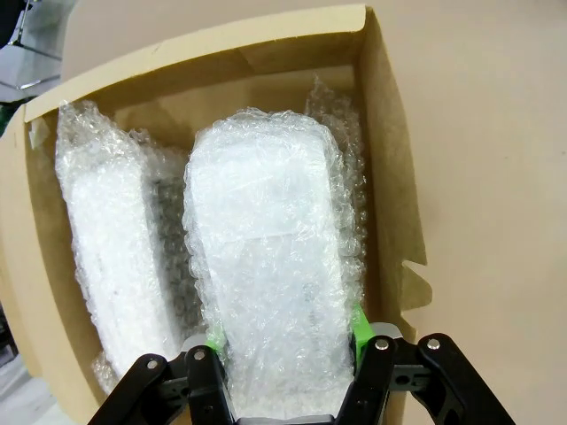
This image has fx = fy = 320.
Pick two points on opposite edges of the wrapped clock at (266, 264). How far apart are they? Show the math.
Actual size ~ 6.0 cm
Endpoints: (194, 273), (357, 253)
Apparent size = sqrt((357 - 194)**2 + (273 - 253)**2) = 164 px
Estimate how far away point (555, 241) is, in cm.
18.7
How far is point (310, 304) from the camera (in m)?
0.108
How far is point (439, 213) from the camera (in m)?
0.198
